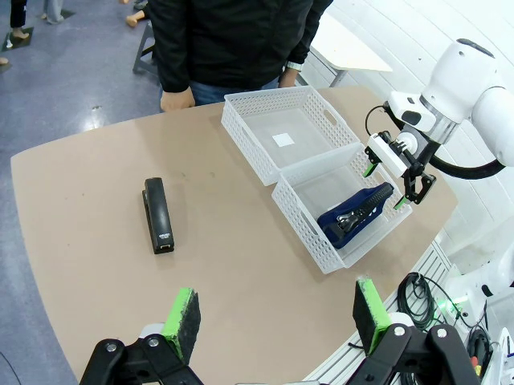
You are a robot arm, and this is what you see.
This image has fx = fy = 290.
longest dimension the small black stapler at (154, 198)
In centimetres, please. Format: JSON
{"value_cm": 11.9}
